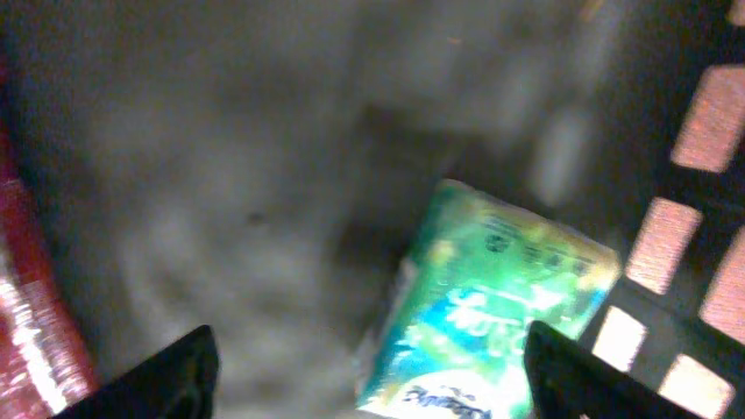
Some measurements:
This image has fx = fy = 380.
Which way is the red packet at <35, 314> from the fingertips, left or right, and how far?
9.6 cm to the left or so.
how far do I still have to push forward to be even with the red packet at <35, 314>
Something like 1.2 cm.
